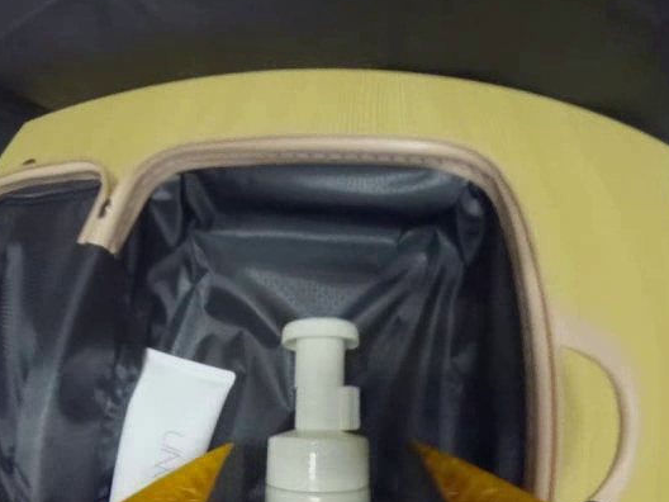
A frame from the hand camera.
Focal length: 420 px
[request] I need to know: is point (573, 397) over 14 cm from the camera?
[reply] Yep.
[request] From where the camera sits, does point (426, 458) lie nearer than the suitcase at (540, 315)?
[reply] Yep.
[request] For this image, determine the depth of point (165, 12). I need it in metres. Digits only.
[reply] 0.358
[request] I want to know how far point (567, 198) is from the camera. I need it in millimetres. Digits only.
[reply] 305
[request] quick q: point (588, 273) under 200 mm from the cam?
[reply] Nope.
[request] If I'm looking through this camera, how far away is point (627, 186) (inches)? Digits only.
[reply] 12.6
